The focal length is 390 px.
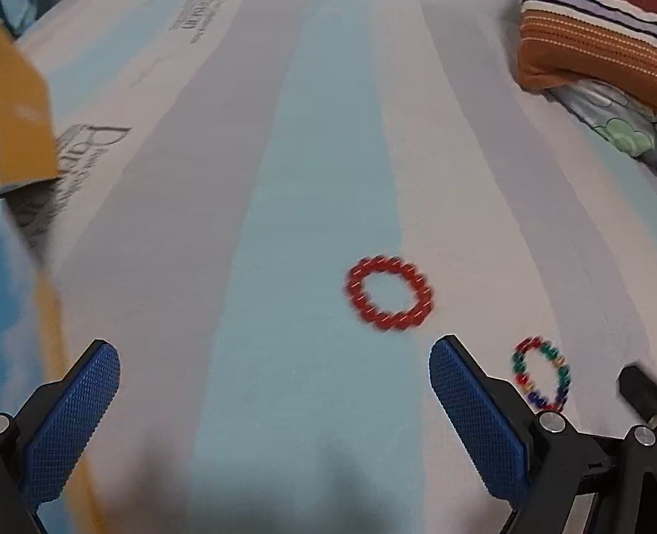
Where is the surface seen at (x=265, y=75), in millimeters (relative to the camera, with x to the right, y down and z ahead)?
(-92, -296, 542)

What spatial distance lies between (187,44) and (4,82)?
0.519 meters

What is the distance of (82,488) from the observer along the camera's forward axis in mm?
165

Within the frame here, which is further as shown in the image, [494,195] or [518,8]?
[518,8]

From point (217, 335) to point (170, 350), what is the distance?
36mm

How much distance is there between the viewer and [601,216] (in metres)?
0.445

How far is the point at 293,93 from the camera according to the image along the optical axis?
0.516m

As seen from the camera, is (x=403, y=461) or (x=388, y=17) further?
(x=388, y=17)

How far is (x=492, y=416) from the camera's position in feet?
0.254

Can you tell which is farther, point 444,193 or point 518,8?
point 518,8

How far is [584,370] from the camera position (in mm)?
286

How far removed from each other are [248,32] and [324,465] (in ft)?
2.420

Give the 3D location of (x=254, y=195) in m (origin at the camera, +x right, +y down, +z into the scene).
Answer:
(-0.071, -0.069, 0.367)

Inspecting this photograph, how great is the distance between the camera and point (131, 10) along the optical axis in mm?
667

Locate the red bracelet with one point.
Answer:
(390, 292)

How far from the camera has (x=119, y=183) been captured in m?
0.353

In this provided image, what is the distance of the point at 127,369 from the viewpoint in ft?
0.772

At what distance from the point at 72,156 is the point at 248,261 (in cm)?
27.4
